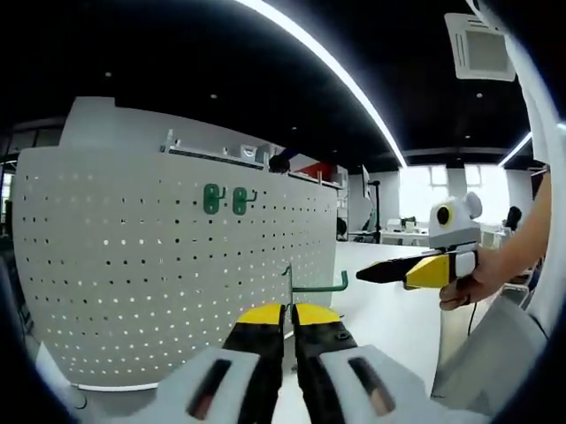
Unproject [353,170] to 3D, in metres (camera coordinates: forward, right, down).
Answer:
(5.259, 2.024, -1.394)

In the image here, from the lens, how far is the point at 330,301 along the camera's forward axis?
53.0 centimetres

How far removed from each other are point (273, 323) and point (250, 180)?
258 mm

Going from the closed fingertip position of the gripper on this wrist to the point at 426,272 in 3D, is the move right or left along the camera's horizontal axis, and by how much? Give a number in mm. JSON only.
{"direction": "right", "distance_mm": 105}

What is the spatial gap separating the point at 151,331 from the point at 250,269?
0.661ft

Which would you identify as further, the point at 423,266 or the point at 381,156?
the point at 381,156

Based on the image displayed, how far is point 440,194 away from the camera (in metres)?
4.047

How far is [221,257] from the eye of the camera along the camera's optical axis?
0.890ft

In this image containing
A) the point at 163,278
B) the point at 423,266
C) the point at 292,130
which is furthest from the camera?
the point at 292,130

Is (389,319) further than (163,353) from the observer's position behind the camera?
Yes

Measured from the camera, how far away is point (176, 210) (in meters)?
0.219

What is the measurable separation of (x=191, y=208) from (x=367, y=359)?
0.833ft

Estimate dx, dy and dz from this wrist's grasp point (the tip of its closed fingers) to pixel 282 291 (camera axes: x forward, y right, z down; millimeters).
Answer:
(247, -5, 108)

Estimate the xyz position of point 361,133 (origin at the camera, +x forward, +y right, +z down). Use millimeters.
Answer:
(3518, 1620, -1777)

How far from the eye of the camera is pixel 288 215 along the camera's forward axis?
380 millimetres

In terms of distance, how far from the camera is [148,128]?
1912 mm

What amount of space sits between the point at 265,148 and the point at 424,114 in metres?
3.119

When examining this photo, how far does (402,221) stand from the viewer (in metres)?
3.407

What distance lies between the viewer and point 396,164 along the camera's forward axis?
4.668 metres

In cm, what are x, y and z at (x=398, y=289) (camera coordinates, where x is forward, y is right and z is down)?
(62.7, 46.2, 30.0)

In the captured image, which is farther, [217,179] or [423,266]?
[217,179]

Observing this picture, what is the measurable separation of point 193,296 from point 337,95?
3.056 meters

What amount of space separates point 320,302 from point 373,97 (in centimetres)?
312.2

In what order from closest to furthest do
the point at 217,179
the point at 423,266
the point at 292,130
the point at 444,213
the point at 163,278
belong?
the point at 423,266 < the point at 444,213 < the point at 163,278 < the point at 217,179 < the point at 292,130

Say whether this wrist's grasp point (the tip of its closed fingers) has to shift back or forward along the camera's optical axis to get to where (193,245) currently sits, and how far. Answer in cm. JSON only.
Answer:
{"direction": "forward", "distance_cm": 11.3}

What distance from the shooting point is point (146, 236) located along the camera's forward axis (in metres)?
0.188

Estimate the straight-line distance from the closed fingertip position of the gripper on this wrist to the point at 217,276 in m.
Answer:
0.179
